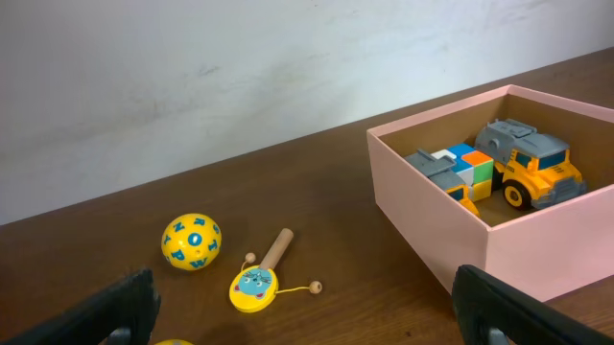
Q: Would the one-eyed yellow ball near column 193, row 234 survive a crop that discards everything to the right of the gripper?
(1) yes (2) no
A: 1
Q: To centre the one-eyed yellow ball in a zoomed-in view, which direction should the view window pan, left or right?
(1) right (2) left
A: 2
